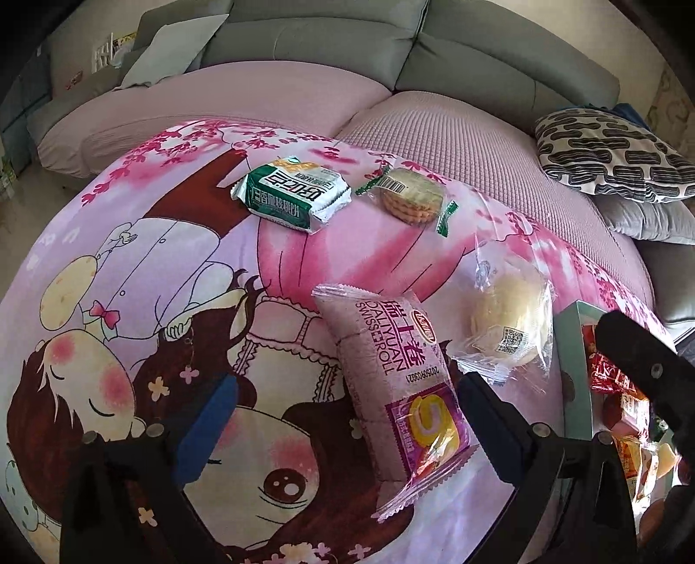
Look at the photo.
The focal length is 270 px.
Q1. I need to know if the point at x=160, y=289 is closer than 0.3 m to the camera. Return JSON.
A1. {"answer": true}

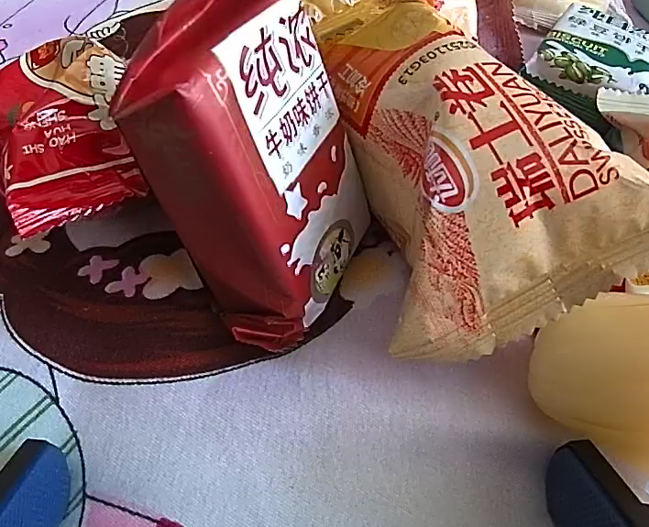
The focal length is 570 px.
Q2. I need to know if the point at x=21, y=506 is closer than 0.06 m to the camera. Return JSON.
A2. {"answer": false}

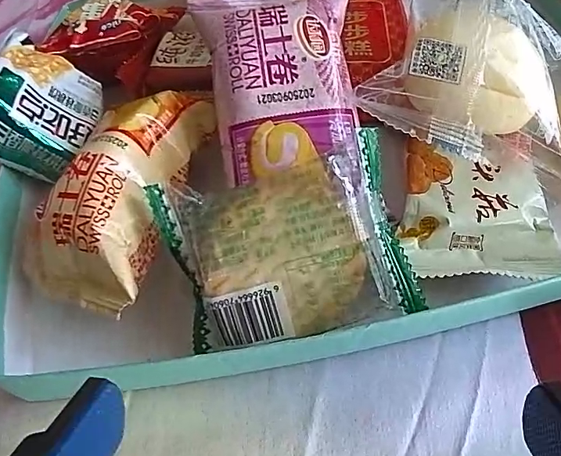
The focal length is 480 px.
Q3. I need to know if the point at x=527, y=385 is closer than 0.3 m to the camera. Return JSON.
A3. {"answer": true}

